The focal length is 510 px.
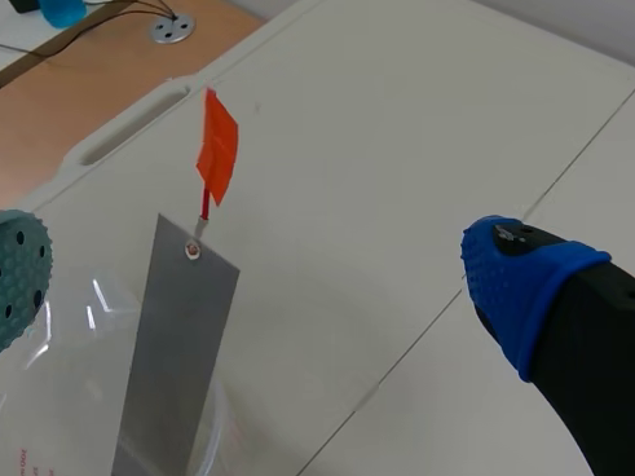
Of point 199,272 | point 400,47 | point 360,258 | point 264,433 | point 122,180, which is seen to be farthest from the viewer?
point 400,47

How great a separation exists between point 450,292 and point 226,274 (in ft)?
0.540

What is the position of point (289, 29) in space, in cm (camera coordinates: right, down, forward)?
(-2.5, -18.0, 42.9)

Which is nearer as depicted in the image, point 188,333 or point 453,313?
point 188,333

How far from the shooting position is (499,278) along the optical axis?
0.324 feet

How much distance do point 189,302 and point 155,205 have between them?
7.06 inches

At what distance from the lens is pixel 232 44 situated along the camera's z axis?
0.771 meters

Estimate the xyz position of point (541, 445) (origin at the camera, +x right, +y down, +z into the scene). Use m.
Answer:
(0.110, 0.102, 0.253)

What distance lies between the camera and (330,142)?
0.362 m

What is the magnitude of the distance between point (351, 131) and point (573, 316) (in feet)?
0.977

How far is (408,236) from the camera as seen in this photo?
319mm

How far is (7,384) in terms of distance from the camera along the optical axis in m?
0.294

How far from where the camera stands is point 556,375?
0.088 m

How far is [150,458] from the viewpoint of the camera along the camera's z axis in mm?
225

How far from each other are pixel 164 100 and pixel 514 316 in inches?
14.89

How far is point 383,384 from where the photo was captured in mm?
274

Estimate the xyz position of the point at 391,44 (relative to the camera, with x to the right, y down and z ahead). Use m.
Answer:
(0.060, -0.158, 0.409)

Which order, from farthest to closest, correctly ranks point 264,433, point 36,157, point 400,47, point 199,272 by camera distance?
point 36,157, point 400,47, point 264,433, point 199,272

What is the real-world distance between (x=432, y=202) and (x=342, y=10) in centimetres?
21.2

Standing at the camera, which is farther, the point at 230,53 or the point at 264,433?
the point at 230,53

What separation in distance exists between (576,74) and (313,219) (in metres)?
0.226

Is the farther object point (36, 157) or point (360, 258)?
point (36, 157)

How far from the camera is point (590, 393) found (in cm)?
8.0
